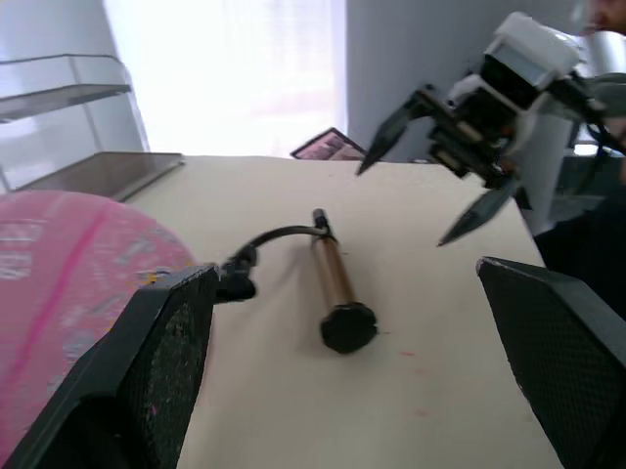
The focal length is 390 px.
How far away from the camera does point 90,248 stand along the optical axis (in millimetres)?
182

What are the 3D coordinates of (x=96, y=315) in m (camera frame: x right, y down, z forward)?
(-0.090, 0.033, 0.157)

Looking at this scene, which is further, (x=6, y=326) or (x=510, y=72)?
(x=510, y=72)

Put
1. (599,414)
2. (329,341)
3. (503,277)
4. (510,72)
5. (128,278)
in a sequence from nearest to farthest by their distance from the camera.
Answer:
(599,414) < (503,277) < (128,278) < (510,72) < (329,341)

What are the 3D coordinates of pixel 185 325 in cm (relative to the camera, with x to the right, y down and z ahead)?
(-2.6, 1.8, 7.7)

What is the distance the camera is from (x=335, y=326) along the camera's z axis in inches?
11.38

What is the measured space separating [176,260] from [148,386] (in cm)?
16.3

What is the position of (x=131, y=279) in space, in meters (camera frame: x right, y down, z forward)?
(-0.087, 0.022, 0.183)

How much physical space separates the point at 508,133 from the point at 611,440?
22.7 centimetres

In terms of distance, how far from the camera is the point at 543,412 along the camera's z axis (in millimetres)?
74

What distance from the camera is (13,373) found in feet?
0.442

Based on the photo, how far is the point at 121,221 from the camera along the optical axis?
0.211m

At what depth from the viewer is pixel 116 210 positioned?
217 millimetres

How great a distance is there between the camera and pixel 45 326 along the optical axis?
14.6 cm

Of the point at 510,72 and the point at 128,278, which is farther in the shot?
the point at 510,72

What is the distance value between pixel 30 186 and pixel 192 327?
2.445 ft

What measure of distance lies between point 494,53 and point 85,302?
9.96 inches

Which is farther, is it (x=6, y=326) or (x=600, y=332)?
(x=6, y=326)

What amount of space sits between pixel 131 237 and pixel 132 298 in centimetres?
14.9

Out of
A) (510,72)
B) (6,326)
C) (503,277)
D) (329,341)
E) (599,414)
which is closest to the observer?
(599,414)

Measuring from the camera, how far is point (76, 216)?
20.0 centimetres

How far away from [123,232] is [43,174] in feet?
2.126

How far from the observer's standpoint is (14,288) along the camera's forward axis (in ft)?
0.488
